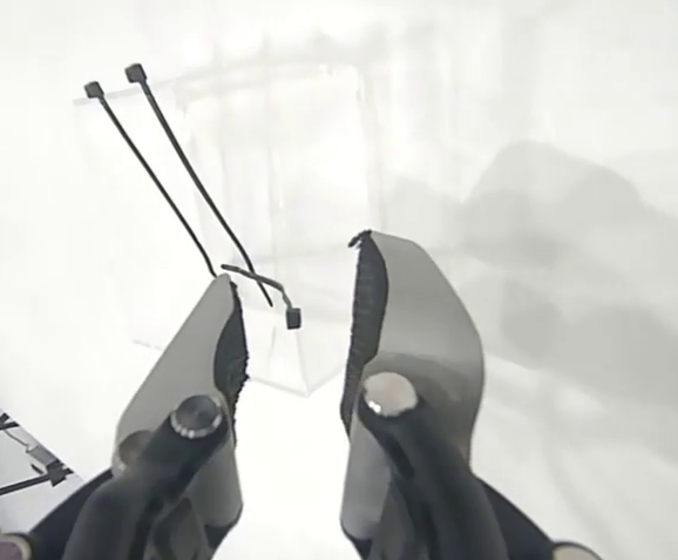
Given the spot at x=13, y=112 and the spot at x=161, y=242, return the one closer to the camera. Reply in plain English.

The spot at x=161, y=242 is nearer.

Is the spot at x=176, y=21 less than 110 mm out from the lens?

no

what is distance of the spot at x=171, y=229 to the camera
Reply in plain English.

I'd say 240 mm.

